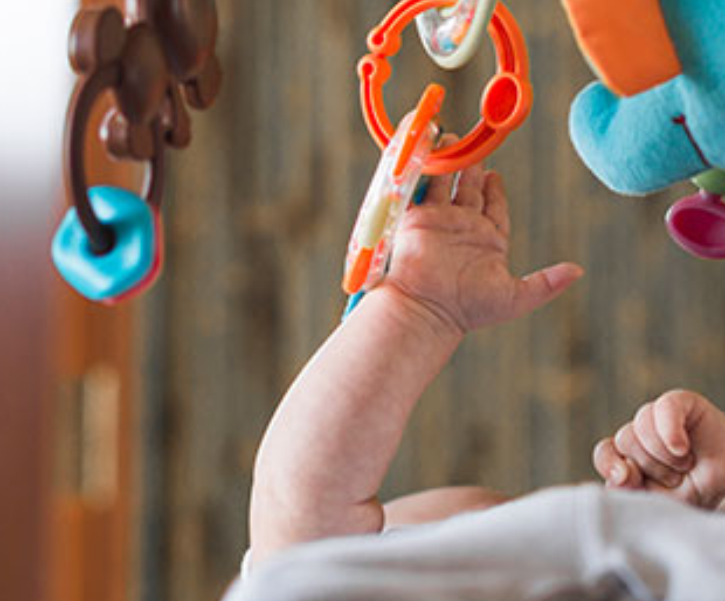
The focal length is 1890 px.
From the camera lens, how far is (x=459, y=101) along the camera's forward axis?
1.94 meters

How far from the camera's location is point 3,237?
223cm

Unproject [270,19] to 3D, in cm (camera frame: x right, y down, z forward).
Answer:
(-10, -29, 196)

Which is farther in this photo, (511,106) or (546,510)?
(511,106)

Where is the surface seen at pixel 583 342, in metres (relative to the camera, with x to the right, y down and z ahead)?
(0.24, 0.05, 2.01)

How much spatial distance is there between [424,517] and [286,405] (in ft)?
0.27

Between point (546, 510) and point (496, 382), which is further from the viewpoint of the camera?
point (496, 382)

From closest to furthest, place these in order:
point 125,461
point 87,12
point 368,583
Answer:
point 368,583 < point 87,12 < point 125,461

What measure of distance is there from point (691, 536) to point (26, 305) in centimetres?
159

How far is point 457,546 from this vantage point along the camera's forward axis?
57 centimetres

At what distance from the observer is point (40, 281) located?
80.3 inches

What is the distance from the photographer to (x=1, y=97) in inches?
89.8

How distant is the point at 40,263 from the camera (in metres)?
2.06

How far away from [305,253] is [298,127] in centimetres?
13

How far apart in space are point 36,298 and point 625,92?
59.5 inches

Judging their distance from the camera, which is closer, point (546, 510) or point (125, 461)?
point (546, 510)

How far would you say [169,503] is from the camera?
1.92 m

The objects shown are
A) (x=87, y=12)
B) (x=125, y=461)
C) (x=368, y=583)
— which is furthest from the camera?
(x=125, y=461)

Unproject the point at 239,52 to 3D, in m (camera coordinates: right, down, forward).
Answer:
(-0.13, -0.25, 1.95)

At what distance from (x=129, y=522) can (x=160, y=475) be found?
0.05 metres

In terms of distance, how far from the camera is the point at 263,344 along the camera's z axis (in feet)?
6.37

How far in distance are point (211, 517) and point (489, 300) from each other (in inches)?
49.0

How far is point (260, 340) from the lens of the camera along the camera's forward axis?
6.37 feet
